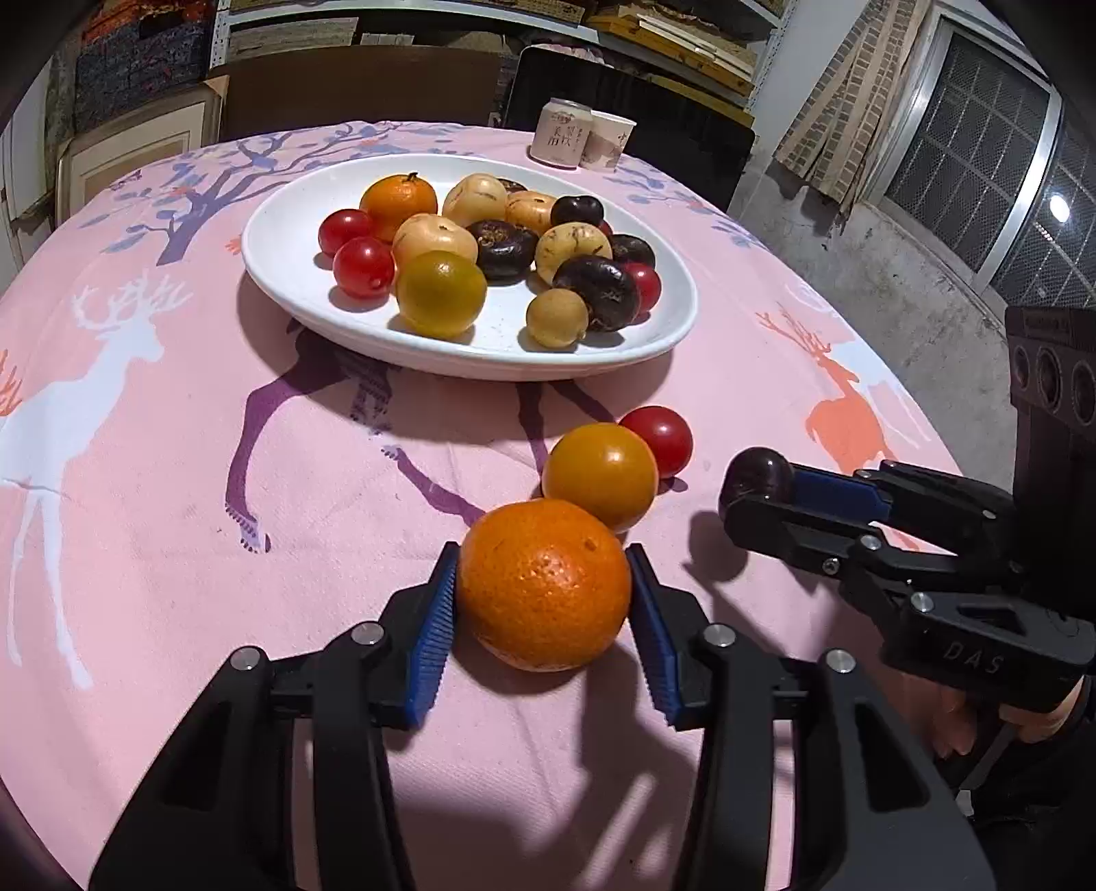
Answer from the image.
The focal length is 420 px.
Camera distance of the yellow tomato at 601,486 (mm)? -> 121 mm.
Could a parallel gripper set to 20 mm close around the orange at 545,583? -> No
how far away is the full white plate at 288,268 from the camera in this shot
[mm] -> Roughly 168 mm from the viewpoint.
